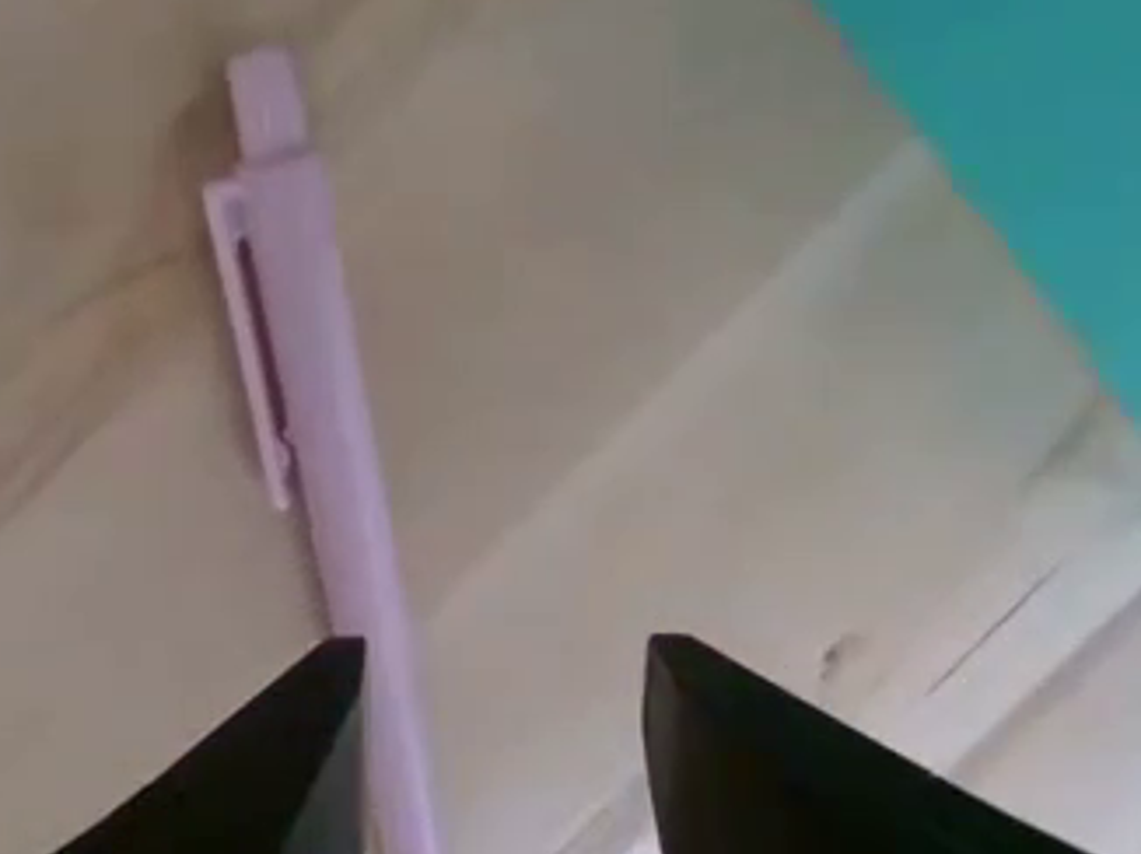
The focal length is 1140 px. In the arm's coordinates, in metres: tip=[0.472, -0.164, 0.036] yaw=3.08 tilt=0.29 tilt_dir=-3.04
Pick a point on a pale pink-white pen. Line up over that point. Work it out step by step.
Pale pink-white pen: at (330, 554)
Where the gripper would land: (406, 536)
Gap right in the picture ~ -0.010 m
Gap up in the picture ~ -0.002 m
Picture right, in the arm's axes = (cos(yaw), sin(yaw)) = (cos(3.08), sin(3.08)) = (-0.998, 0.062)
Picture up, in the arm's axes = (-sin(yaw), cos(yaw)) = (-0.062, -0.998)
Move = gap right * picture right + gap up * picture up = -0.010 * (-0.998, 0.062) + (-0.002) * (-0.062, -0.998) = (0.010, 0.001) m
Goal = tip + move = (0.472, -0.164) + (0.010, 0.001) = (0.482, -0.163) m
Length of the move = sqrt(0.010**2 + 0.001**2) = 0.010 m
Lined up already (within 0.02 m)? 0.010 < 0.02, so yes
